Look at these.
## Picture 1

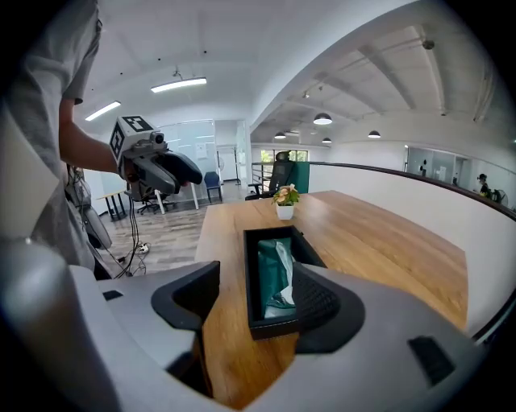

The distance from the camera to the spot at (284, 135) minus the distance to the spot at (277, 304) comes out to 5.34 meters.
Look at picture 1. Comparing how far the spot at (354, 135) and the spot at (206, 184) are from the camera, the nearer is the spot at (206, 184).
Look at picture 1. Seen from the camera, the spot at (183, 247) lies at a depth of 1.52 meters.
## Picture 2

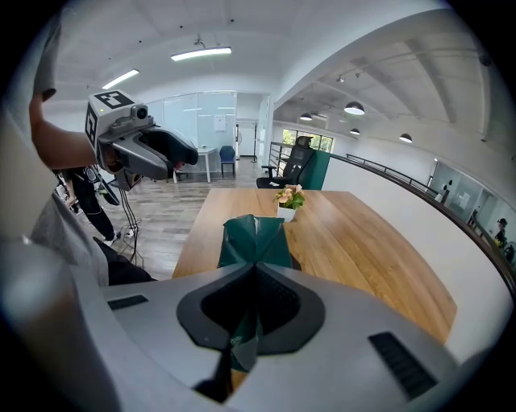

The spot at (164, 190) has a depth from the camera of 2.44 meters.
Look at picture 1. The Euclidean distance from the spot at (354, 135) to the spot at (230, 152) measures 5.88 meters.
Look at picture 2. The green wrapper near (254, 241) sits 0.12 meters from the camera.
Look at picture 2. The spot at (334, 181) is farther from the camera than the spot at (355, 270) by 0.75 meters.
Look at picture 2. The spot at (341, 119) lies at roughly 4.50 meters from the camera.
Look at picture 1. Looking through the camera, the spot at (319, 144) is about 5.90 meters away.
